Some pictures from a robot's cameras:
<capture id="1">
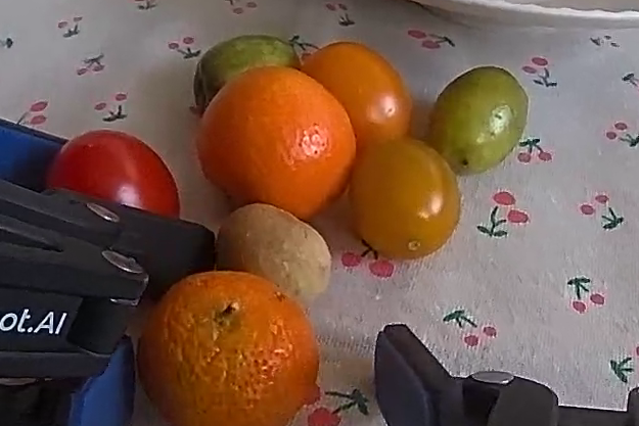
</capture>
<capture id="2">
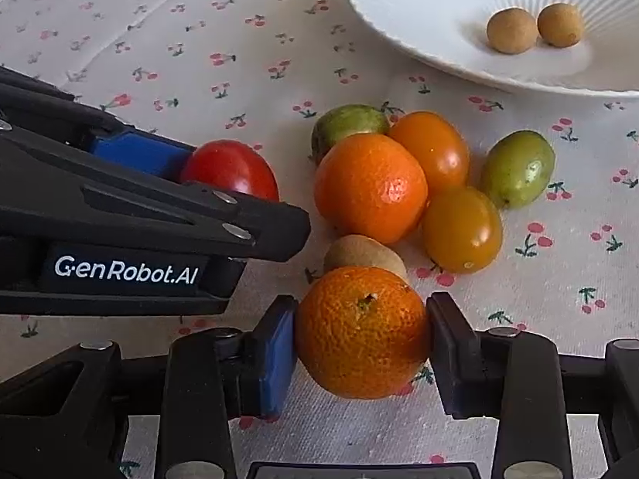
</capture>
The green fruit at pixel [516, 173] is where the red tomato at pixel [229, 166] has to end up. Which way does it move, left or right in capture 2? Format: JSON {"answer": "right"}
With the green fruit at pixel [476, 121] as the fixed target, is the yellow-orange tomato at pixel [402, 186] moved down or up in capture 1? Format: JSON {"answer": "up"}
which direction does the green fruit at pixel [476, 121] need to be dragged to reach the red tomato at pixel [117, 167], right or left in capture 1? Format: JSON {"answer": "left"}
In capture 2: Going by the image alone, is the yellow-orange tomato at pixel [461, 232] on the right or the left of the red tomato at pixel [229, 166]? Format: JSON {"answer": "right"}
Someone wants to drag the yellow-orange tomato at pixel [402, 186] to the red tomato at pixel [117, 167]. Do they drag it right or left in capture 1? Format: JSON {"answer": "left"}
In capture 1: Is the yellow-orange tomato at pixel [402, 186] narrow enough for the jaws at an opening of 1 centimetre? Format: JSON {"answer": false}
